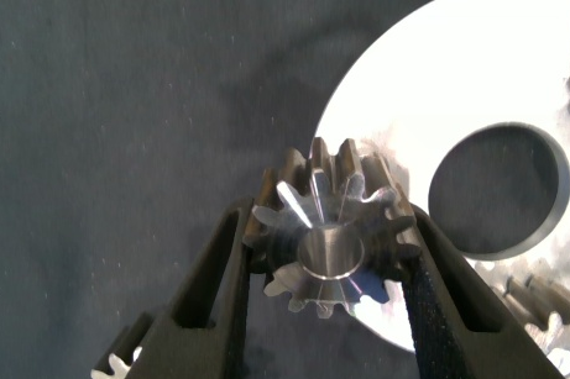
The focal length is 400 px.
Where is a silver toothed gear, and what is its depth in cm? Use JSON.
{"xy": [331, 232], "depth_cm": 9.9}
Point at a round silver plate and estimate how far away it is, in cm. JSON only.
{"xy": [464, 73], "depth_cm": 13.3}
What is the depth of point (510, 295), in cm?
15.5
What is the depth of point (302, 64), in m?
0.140
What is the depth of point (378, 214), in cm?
9.8
